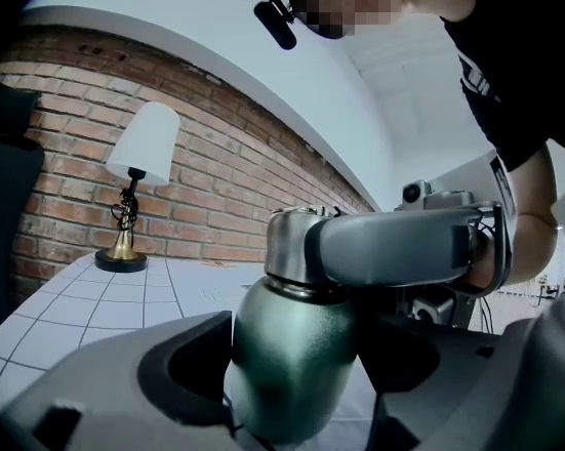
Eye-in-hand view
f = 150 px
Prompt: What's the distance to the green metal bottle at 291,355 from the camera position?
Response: 0.058 metres.

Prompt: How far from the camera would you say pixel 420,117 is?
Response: 1.662 metres.

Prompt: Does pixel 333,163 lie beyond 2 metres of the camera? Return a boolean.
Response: False

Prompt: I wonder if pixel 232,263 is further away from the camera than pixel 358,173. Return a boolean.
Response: False

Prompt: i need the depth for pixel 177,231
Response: 0.456 metres.

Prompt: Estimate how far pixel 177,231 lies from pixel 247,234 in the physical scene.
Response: 0.265 metres.

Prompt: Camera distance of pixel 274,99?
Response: 0.551 metres.

